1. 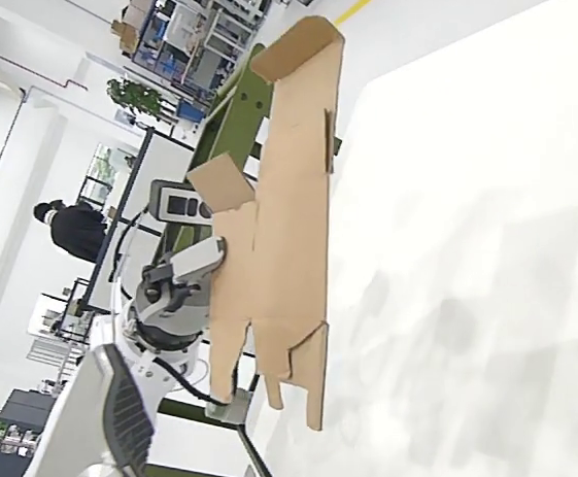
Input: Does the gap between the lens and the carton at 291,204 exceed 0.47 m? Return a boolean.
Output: False
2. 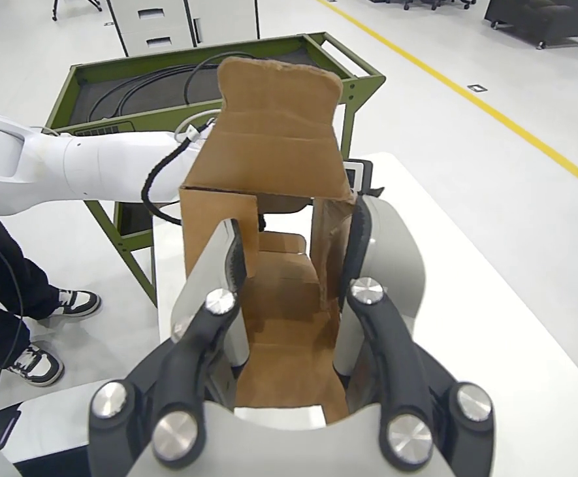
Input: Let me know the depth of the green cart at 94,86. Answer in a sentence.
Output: Measured from the camera, the green cart at 94,86 is 0.82 m away.
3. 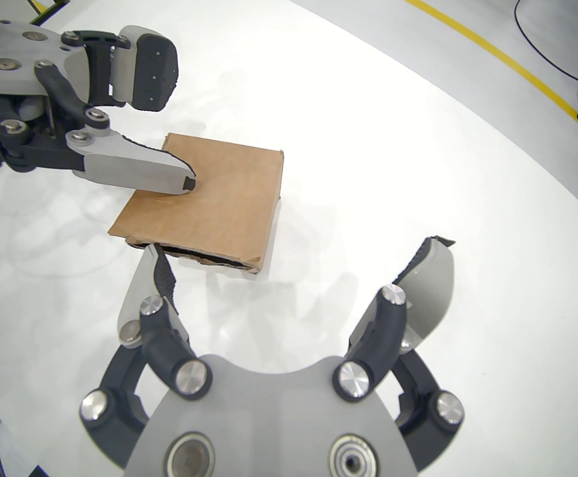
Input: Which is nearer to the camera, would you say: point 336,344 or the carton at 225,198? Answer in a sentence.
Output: Between the carton at 225,198 and point 336,344, the nearer to the camera turns out to be the carton at 225,198.
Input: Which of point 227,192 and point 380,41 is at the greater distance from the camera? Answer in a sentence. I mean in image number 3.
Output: In terms of distance to the camera, between point 227,192 and point 380,41 the larger belongs to point 380,41.
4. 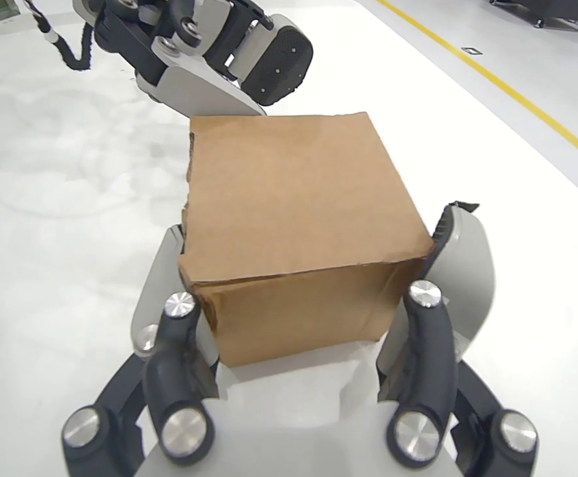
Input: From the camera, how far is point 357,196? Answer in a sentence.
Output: From where the picture was taken, point 357,196 is about 0.11 m away.
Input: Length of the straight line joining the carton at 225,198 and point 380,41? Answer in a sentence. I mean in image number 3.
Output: The segment joining the carton at 225,198 and point 380,41 has a length of 1.48 m.
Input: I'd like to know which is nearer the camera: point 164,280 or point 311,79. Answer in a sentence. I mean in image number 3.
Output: Between point 311,79 and point 164,280, the nearer to the camera turns out to be point 164,280.
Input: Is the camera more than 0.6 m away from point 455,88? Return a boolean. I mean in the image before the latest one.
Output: True
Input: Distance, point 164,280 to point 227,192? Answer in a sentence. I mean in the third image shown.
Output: Measured point to point, point 164,280 and point 227,192 are 0.06 m apart.
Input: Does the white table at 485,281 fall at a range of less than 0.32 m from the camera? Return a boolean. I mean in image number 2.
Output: False
